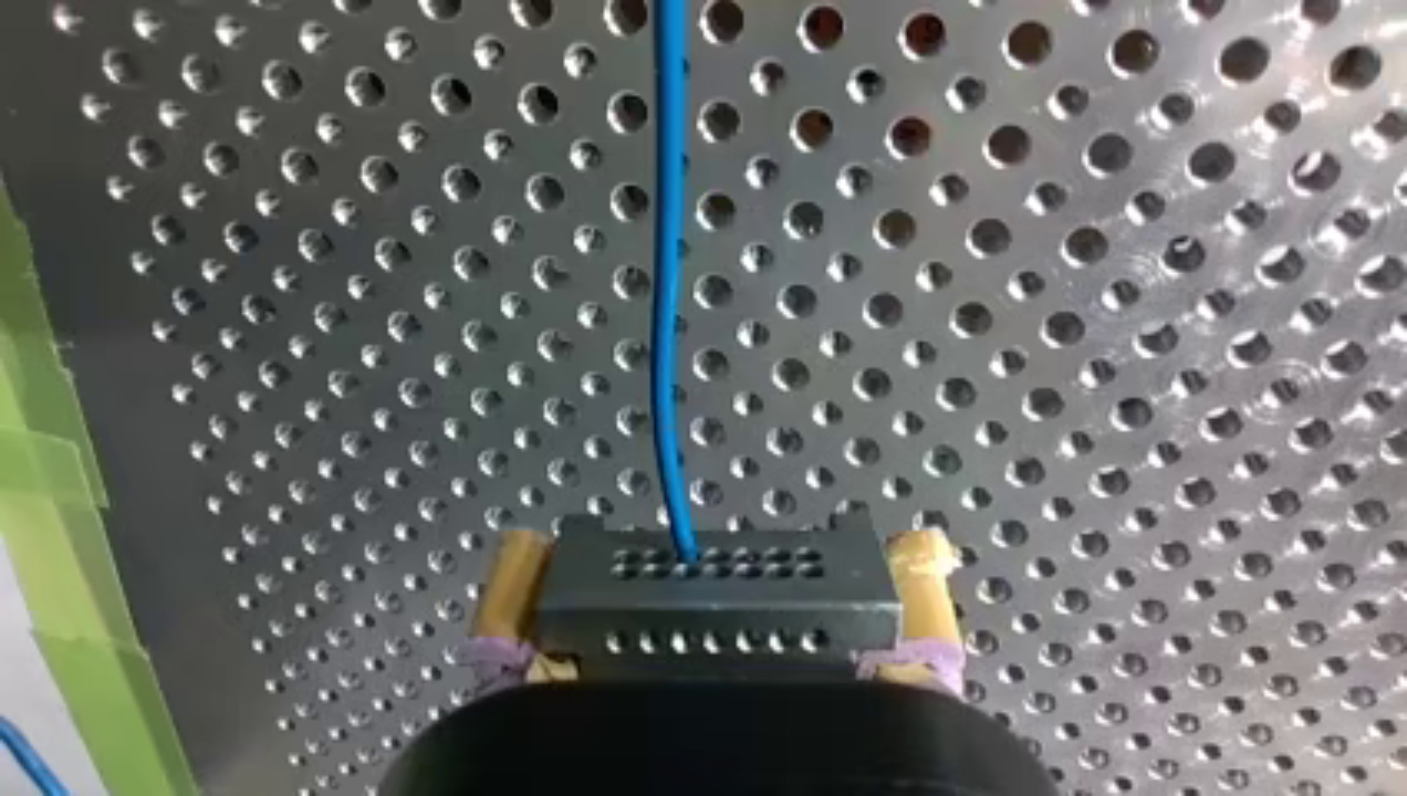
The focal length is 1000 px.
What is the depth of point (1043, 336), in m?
0.228
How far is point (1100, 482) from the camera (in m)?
0.250
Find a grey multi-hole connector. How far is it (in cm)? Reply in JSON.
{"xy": [768, 611], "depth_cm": 11.3}
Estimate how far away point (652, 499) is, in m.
0.275
